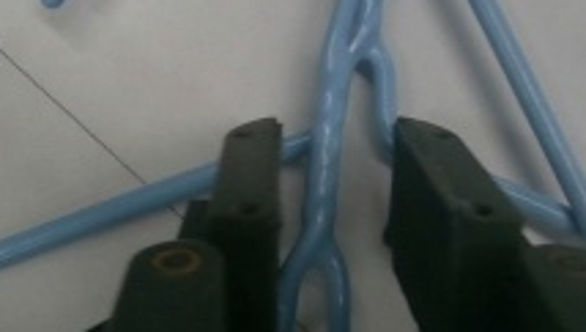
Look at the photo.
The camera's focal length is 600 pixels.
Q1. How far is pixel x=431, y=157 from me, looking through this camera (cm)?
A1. 8.2 cm

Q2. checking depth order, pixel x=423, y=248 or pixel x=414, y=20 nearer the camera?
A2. pixel x=423, y=248

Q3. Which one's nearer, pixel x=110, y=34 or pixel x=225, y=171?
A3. pixel x=225, y=171

